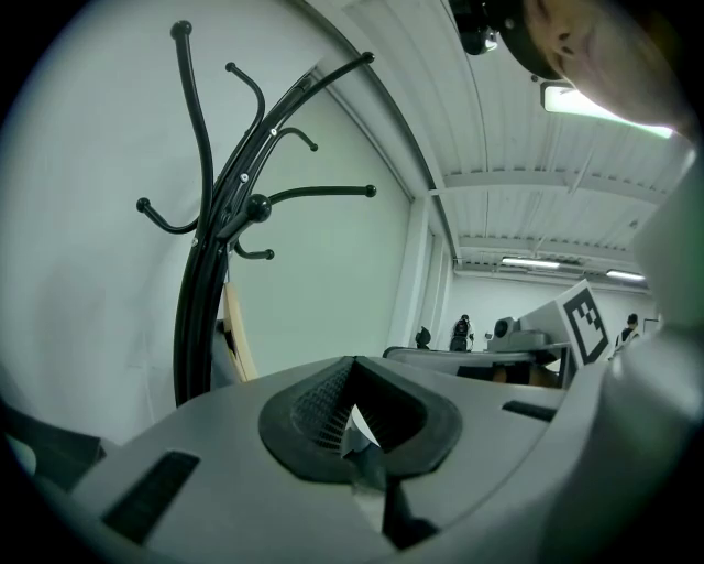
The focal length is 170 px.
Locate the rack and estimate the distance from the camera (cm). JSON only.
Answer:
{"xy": [204, 296], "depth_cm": 16.6}

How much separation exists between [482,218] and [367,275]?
2.46 meters

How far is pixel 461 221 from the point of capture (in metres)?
2.53

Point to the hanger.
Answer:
(196,320)

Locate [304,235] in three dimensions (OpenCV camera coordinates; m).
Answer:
(-0.235, -0.218, 0.773)

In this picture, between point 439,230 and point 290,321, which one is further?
point 439,230

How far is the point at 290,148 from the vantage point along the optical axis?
637mm

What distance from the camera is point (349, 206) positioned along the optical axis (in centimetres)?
100.7

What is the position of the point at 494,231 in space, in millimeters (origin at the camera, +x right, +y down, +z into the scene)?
(2643, -900, 2480)

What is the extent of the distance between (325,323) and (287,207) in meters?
0.64

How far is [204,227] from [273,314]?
588 millimetres

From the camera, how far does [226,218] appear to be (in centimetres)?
17.9

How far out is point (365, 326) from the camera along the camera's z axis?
1296 mm

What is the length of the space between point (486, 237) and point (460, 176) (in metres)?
1.87

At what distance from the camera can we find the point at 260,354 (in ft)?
2.08

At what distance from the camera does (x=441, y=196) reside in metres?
1.86

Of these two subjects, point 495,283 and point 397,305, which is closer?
point 397,305

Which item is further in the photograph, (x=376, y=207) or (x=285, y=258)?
(x=376, y=207)

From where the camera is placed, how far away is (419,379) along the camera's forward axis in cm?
7.8
